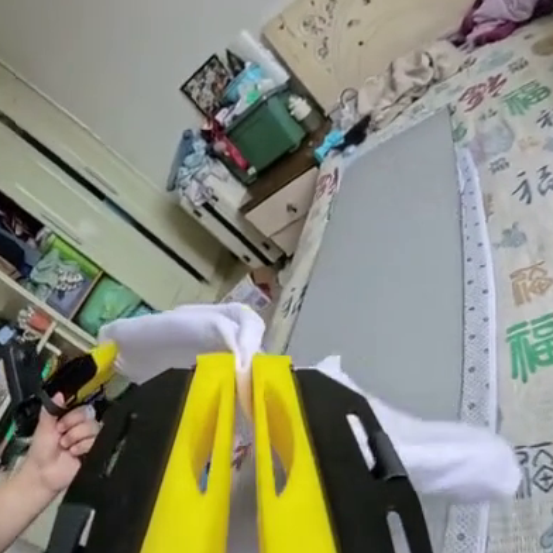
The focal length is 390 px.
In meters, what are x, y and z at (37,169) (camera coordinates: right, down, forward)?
(-2.028, -1.013, 3.052)

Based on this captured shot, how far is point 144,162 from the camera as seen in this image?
3.562 m

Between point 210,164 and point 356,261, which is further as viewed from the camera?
point 210,164

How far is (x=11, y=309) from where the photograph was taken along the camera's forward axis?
287.6 centimetres

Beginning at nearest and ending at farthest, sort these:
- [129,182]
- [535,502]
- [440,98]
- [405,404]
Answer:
[535,502], [405,404], [440,98], [129,182]

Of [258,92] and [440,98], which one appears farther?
[258,92]

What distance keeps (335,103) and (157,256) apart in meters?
2.028

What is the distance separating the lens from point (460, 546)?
478 mm

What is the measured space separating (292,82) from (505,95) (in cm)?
165.4

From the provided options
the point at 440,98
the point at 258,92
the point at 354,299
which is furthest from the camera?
the point at 258,92

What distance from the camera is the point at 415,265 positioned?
3.538ft

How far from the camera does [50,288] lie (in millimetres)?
2926

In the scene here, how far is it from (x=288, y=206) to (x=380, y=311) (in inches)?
68.77

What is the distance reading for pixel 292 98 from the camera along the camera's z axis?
8.604 ft

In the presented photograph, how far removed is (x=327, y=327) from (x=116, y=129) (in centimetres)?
311.5

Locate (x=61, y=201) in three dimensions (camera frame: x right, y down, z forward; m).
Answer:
(-1.830, -0.722, 3.138)

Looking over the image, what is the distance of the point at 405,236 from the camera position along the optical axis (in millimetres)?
1221

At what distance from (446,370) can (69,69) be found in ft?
12.047

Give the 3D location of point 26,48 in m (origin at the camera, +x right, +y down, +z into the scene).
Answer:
(-2.113, -2.148, 2.851)

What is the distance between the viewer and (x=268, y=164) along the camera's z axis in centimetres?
290.1

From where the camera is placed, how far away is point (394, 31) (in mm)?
2190

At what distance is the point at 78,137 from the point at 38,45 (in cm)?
93.3

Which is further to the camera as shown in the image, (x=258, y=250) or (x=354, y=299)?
(x=258, y=250)
